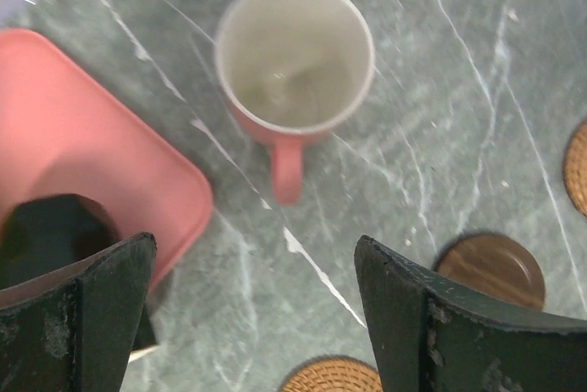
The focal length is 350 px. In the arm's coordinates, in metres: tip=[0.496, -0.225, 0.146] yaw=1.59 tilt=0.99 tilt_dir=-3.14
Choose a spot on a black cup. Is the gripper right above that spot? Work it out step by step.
Black cup: pixel (53, 237)
Where the gripper would land: (255, 237)
Offset right in the picture ≈ -0.119 m
Offset up in the picture ≈ -0.001 m
Picture right, in the arm's axes = (cos(yaw), sin(yaw)) = (cos(1.59), sin(1.59)) = (-0.019, 1.000)
Picture up, in the arm's axes = (-sin(yaw), cos(yaw)) = (-1.000, -0.019)
Move = offset right × picture right + offset up × picture up = -0.119 × (-0.019, 1.000) + (-0.001) × (-1.000, -0.019) = (0.003, -0.119) m
Goal = tip + move = (0.496, -0.225) + (0.003, -0.119) = (0.499, -0.344) m
Length of the move = √(0.003² + (-0.119)²) = 0.119 m
Lined up (within 0.02 m)? 0.119 ≥ 0.02, so no
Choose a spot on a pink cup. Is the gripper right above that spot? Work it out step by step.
Pink cup: pixel (293, 70)
Where the gripper would land: (255, 237)
Offset right in the picture ≈ 0.029 m
Offset up in the picture ≈ 0.132 m
Picture right, in the arm's axes = (cos(yaw), sin(yaw)) = (cos(1.59), sin(1.59)) = (-0.019, 1.000)
Picture up, in the arm's axes = (-sin(yaw), cos(yaw)) = (-1.000, -0.019)
Move = offset right × picture right + offset up × picture up = 0.029 × (-0.019, 1.000) + 0.132 × (-1.000, -0.019) = (-0.133, 0.026) m
Goal = tip + move = (0.496, -0.225) + (-0.133, 0.026) = (0.363, -0.199) m
Length of the move = √((-0.133)² + 0.026²) = 0.136 m
Lined up (within 0.02 m)? 0.136 ≥ 0.02, so no
